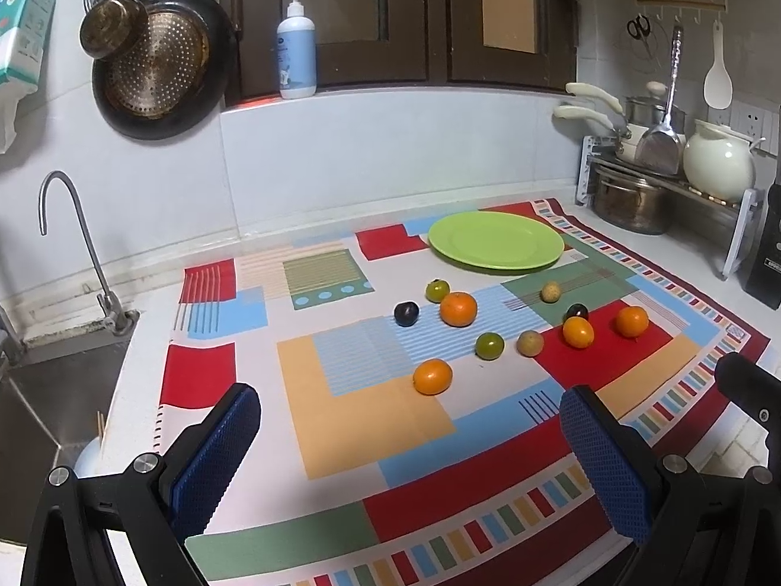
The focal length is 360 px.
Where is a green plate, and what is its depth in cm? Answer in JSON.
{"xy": [485, 240], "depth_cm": 59.0}
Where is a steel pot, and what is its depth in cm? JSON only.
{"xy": [629, 202], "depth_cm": 62.1}
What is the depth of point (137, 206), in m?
0.443
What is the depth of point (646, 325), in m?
0.350
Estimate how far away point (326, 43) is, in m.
0.509
